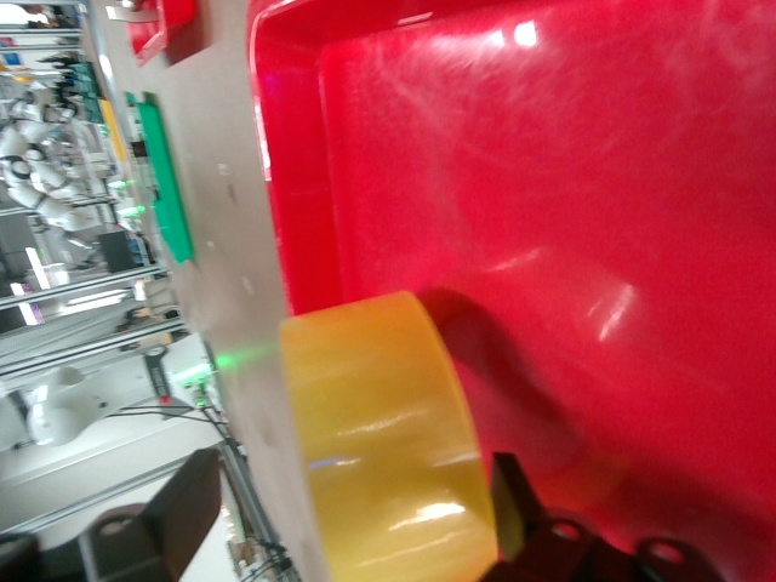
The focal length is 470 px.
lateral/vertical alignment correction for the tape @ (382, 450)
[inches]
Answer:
right 0.3 and up 0.8
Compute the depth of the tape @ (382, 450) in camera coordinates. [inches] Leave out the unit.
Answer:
5.0
